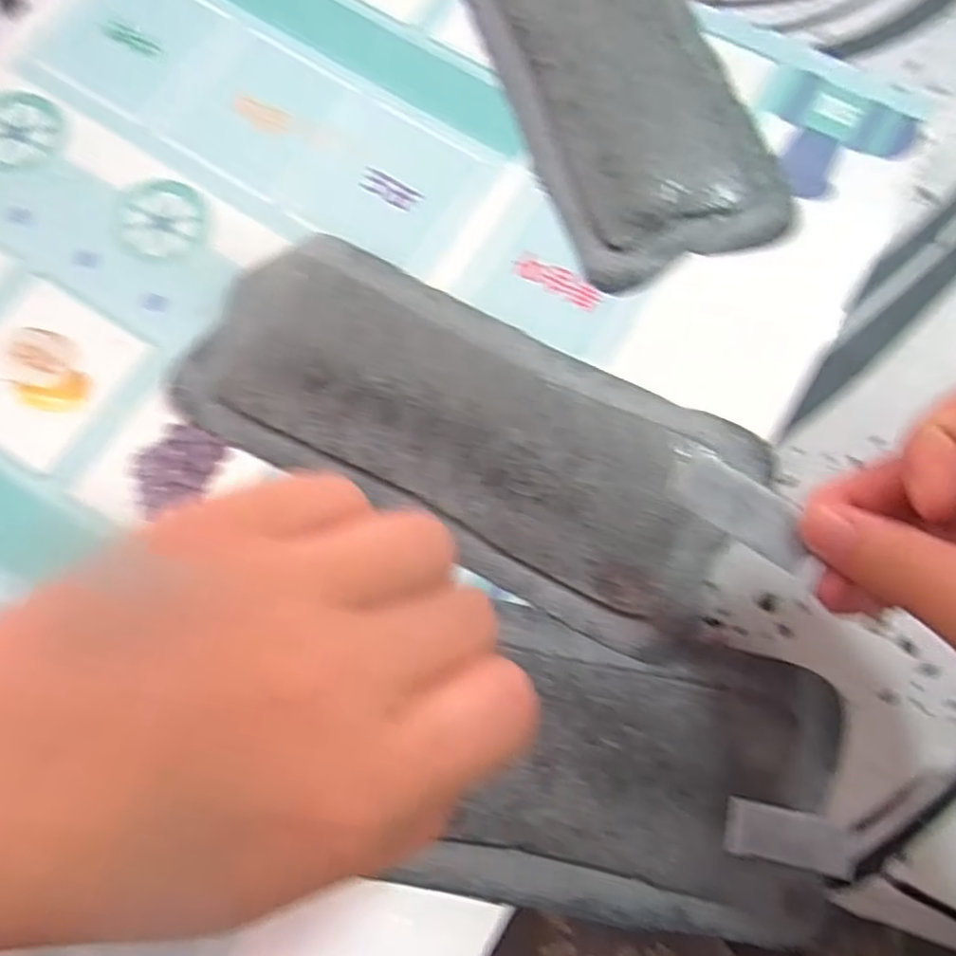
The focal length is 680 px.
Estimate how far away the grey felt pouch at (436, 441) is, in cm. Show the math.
Opposite edges: (224, 305), (724, 551)
Real size ≈ 22.1 cm
Size in pixels = √((724 − 224)² + (551 − 305)²) = 557 px
Depth = focal length × real size ÷ size in pixels = 680 × 22.1 ÷ 557 = 27.0 cm
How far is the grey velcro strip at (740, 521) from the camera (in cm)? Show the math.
Opposite edges: (674, 473), (821, 566)
Real size ≈ 5.5 cm
Size in pixels = √((821 − 674)² + (566 − 473)²) = 174 px
Depth = focal length × real size ÷ size in pixels = 680 × 5.5 ÷ 174 = 21.5 cm
